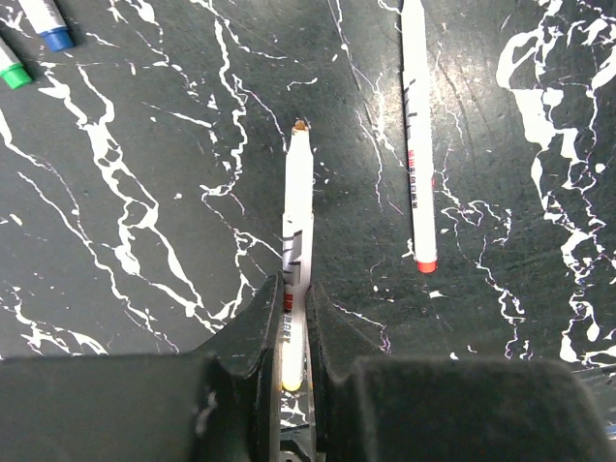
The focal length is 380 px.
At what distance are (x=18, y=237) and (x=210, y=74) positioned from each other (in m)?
0.153

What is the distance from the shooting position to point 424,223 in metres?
0.182

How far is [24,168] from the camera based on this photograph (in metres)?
0.189

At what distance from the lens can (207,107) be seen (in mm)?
168

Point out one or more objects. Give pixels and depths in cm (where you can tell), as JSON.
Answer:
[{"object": "white pen", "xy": [298, 202], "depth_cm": 12.3}, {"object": "green-ended pen", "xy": [9, 70]}, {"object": "blue-ended pen", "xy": [46, 22], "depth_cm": 14.5}]

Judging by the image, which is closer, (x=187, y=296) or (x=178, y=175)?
(x=178, y=175)

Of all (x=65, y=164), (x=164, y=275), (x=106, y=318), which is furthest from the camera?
(x=106, y=318)

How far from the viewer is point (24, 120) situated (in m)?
0.175

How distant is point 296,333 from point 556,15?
0.156m

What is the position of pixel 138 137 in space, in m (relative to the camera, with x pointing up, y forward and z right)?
(0.044, 0.177, -0.080)

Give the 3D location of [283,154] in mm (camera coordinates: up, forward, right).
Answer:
(36, 178, -12)

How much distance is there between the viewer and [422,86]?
150 mm

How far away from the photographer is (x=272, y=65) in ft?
0.515

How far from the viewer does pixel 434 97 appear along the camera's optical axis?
6.30 inches

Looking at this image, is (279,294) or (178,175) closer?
(279,294)

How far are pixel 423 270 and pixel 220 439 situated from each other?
0.533 ft

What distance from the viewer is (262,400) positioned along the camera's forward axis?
8.0cm

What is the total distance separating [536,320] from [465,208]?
0.092 meters
